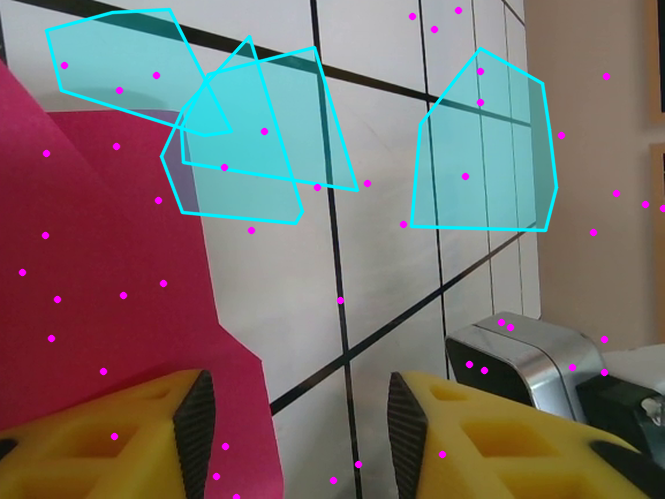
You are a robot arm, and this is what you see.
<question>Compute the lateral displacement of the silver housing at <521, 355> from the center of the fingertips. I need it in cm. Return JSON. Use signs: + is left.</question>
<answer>{"left_cm": -5.8}</answer>
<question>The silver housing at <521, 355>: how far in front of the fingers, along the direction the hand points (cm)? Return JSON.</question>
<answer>{"value_cm": 2.2}</answer>
